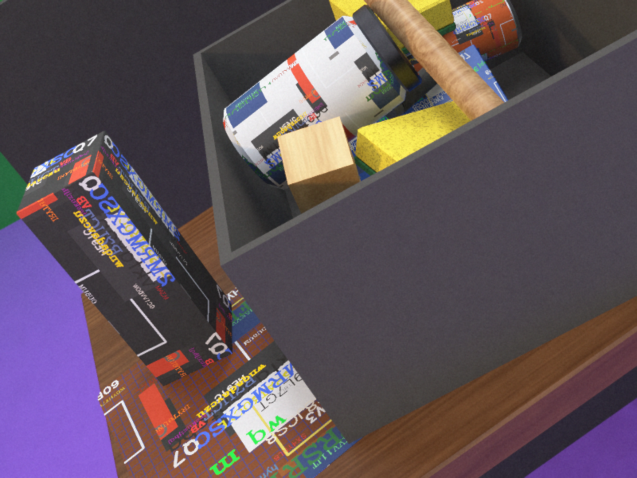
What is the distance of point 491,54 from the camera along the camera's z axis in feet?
2.479

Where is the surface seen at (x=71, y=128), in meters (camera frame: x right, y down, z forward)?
(-0.319, -0.142, 1.122)

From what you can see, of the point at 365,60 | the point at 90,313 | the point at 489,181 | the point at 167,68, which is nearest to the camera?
the point at 489,181

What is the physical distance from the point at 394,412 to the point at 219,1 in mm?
703

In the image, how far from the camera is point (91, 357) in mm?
2791

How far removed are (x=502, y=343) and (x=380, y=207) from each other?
0.139 m

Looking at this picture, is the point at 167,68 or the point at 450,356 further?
the point at 167,68

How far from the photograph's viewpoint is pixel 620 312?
1.863ft

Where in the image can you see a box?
(128, 258)

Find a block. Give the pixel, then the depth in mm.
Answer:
(318,162), 604 mm

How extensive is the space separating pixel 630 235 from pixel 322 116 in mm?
232

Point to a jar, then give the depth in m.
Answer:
[322, 91], 0.635 m

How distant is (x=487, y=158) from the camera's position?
0.502 m

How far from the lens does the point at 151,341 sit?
0.725 metres

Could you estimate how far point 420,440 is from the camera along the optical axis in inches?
22.28

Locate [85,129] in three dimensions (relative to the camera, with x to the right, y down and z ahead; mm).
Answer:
(-302, -142, 1128)

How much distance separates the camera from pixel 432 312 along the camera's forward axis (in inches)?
21.68

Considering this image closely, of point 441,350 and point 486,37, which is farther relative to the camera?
point 486,37

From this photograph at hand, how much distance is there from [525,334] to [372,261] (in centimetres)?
12.4

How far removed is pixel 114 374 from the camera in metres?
0.806
